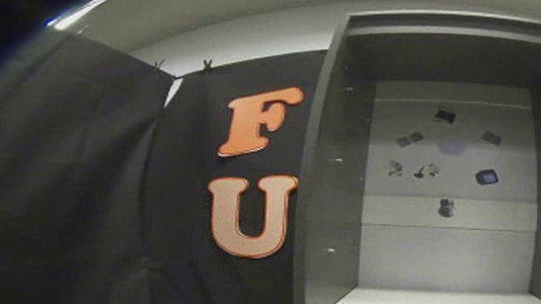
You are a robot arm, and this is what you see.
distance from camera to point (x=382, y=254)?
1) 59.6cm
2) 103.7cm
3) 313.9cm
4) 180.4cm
1
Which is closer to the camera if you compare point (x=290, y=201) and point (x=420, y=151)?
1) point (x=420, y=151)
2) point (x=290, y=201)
1
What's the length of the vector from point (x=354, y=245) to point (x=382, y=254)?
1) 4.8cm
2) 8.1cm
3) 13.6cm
2
